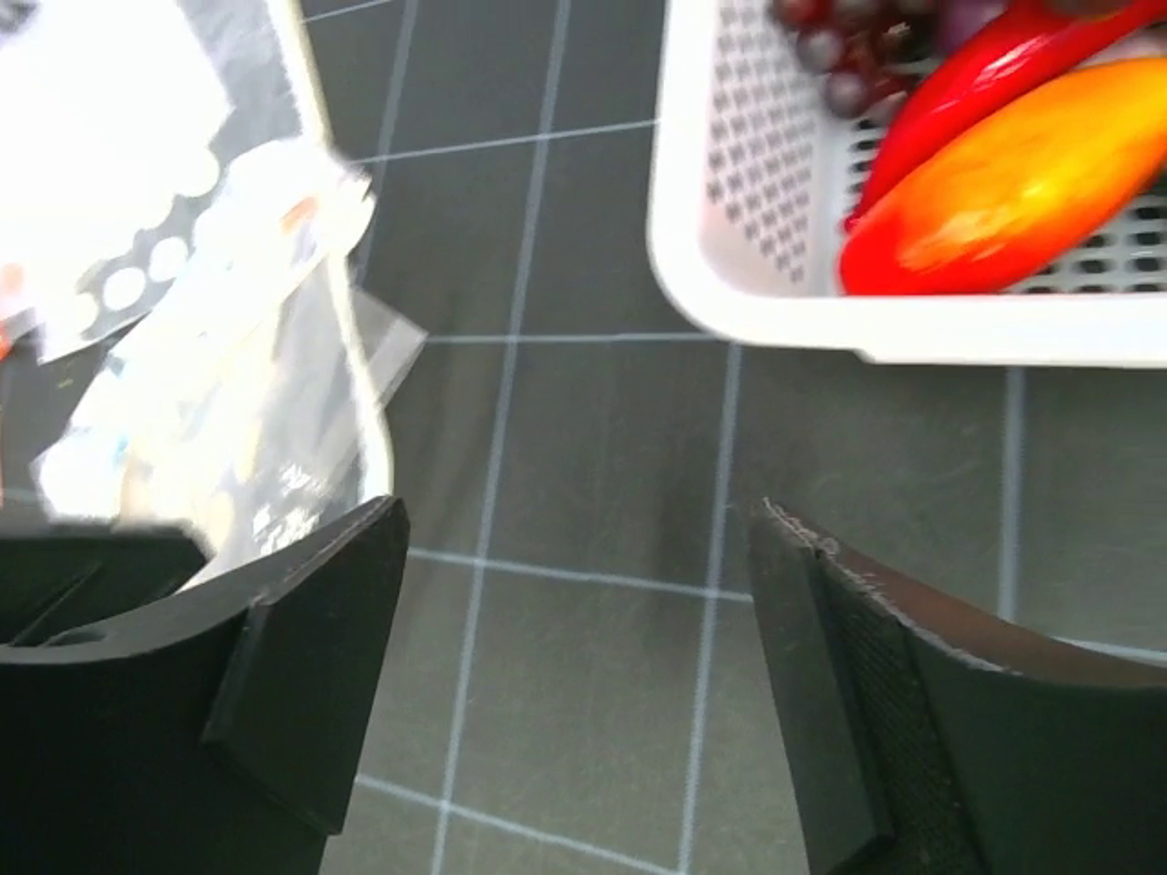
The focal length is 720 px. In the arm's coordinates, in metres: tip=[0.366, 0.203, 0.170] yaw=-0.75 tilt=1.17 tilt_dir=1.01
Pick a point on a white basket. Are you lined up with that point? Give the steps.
White basket: pixel (755, 172)
Going straight down, the gripper lands at: (732, 572)
Error right in the picture: about 0.031 m
Error up in the picture: about 0.126 m
Picture right, in the arm's axes = (cos(yaw), sin(yaw)) = (cos(-0.75), sin(-0.75)) = (0.732, -0.682)
Picture up, in the arm's axes = (-sin(yaw), cos(yaw)) = (0.682, 0.732)
Move = error right * picture right + error up * picture up = 0.031 * (0.732, -0.682) + 0.126 * (0.682, 0.732) = (0.109, 0.071) m
New position = tip + move = (0.366, 0.203) + (0.109, 0.071) = (0.475, 0.274) m
Distance to move = sqrt(0.109^2 + 0.071^2) = 0.130 m
Lined up (within 0.02 m)? 0.130 >= 0.02, so no
